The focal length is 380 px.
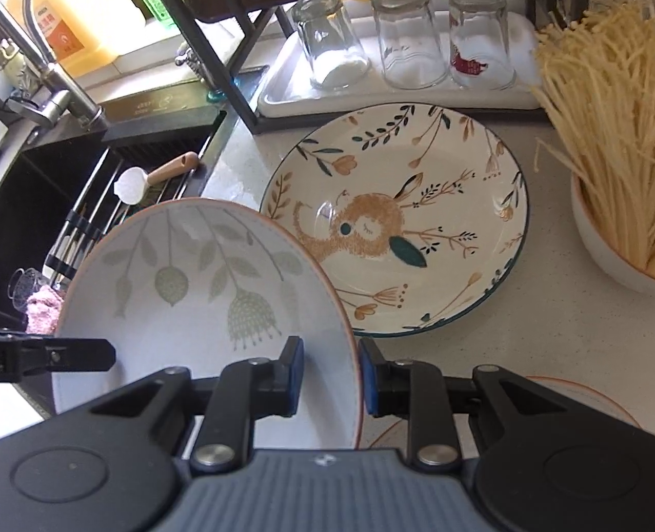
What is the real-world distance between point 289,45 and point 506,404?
427 millimetres

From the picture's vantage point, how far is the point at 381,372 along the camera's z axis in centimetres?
10.0

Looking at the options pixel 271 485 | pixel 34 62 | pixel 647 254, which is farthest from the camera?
pixel 34 62

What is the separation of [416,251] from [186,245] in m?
0.14

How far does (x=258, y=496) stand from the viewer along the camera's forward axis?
47 millimetres

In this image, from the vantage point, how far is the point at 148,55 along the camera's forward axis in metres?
0.50

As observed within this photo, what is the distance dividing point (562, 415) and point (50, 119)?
64.8 cm

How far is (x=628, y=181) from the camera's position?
147 mm

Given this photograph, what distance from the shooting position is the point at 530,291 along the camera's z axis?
0.22 metres

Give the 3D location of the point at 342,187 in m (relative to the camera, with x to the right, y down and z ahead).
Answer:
(0.011, -0.060, 0.286)

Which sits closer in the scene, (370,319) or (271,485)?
(271,485)

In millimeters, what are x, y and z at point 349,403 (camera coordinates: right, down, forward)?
(7, 46, 121)

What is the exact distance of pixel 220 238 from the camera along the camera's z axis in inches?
6.46

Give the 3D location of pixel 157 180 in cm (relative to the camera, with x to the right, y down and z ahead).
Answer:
(-20.3, -10.2, 41.3)

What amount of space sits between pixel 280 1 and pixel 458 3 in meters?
0.18

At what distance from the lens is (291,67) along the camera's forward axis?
1.233ft

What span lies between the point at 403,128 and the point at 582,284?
0.587 feet

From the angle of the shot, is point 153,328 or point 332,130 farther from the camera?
point 332,130

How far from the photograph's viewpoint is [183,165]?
0.36 m

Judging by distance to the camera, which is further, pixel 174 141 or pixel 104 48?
pixel 104 48

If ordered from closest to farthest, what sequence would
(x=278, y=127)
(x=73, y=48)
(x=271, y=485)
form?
(x=271, y=485) < (x=278, y=127) < (x=73, y=48)

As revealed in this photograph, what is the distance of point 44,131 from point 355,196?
754mm

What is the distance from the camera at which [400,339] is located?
0.23 meters
